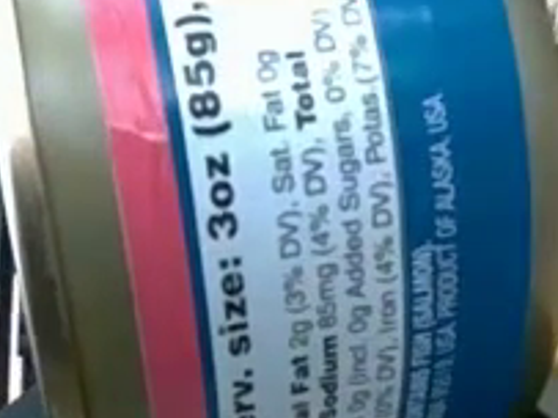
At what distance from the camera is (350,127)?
70 millimetres

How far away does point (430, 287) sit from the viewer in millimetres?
74

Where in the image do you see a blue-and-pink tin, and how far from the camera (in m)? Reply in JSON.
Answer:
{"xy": [257, 155], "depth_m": 0.068}

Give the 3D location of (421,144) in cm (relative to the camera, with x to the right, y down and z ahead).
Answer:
(1.1, -0.5, 7.2)

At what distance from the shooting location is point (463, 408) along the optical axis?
82 mm

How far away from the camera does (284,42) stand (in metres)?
0.070

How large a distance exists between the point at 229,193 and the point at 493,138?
22mm

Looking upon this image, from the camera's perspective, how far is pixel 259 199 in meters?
0.069

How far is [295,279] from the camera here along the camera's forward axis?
7.1 cm

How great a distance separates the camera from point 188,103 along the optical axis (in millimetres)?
67

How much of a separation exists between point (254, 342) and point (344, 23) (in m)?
0.026

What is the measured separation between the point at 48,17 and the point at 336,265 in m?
0.029

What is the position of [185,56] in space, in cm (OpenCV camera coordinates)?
(-0.7, -1.2, 6.7)

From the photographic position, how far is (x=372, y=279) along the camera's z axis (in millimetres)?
73

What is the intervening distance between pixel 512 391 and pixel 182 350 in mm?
32
